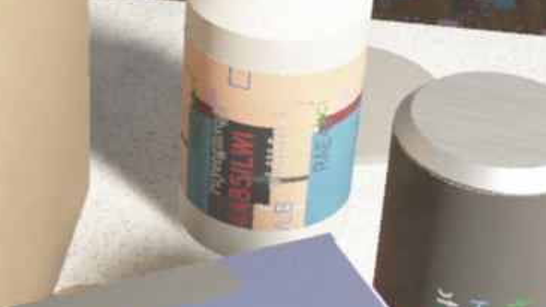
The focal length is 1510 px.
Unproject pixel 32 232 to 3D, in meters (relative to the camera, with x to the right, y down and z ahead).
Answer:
(-0.075, 0.025, 0.472)

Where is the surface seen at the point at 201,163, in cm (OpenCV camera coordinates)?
(-2.5, 0.4, 52.9)

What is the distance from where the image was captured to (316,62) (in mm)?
496

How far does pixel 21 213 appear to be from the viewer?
1.486 ft

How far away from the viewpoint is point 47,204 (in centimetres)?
49.1

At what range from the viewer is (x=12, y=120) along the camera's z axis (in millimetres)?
427

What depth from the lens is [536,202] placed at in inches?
14.35

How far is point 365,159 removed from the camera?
59.4 centimetres

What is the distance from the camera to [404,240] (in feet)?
1.262

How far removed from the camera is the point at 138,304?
27.6cm

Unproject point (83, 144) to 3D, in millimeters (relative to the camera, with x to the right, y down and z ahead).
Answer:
(-69, -3, 546)

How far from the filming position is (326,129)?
51.5cm
